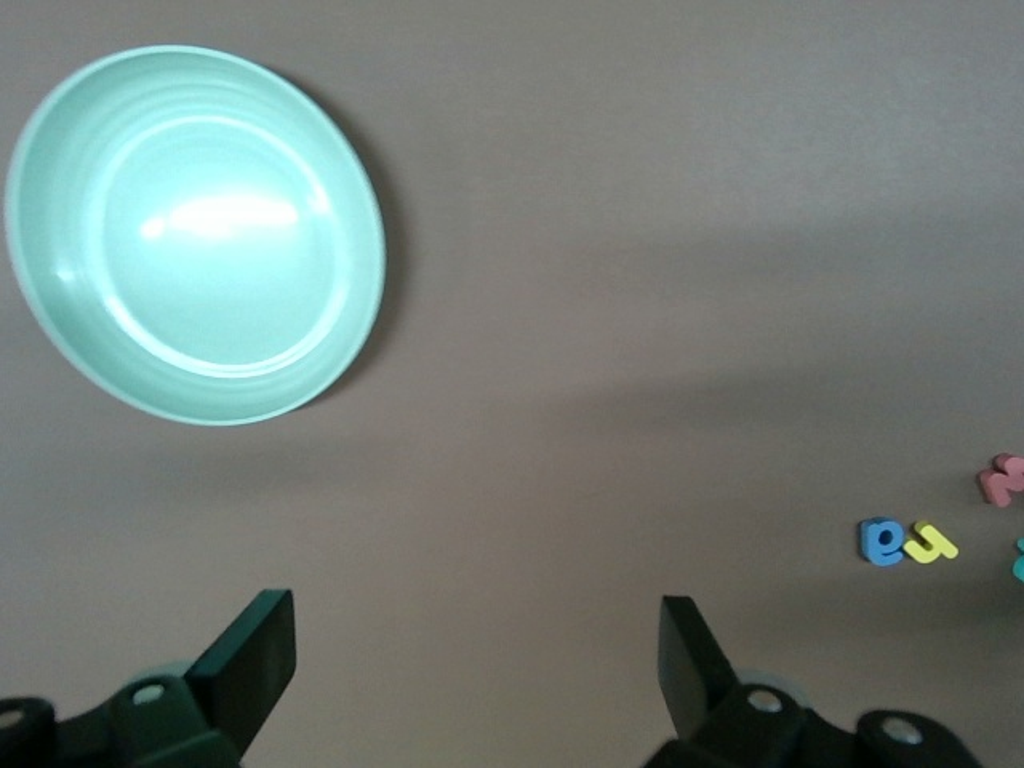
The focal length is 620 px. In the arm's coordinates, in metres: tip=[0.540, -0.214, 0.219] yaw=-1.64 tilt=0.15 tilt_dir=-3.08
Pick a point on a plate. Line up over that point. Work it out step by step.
Plate: at (197, 232)
Going straight down, the gripper lands at: (492, 405)
Offset right in the image ≈ -0.165 m
Offset up in the image ≈ 0.108 m
Image right, in the arm's axes = (cos(yaw), sin(yaw)) = (cos(-1.64), sin(-1.64)) = (-0.069, -0.998)
Image up, in the arm's axes = (-sin(yaw), cos(yaw)) = (0.998, -0.069)
Move = offset right × image right + offset up × image up = -0.165 × (-0.069, -0.998) + 0.108 × (0.998, -0.069) = (0.119, 0.157) m
Target = tip + move = (0.540, -0.214) + (0.119, 0.157) = (0.659, -0.057) m
Distance to move = √(0.119² + 0.157²) = 0.197 m
Lined up before the move (within 0.02 m)? 0.197 ≥ 0.02, so no
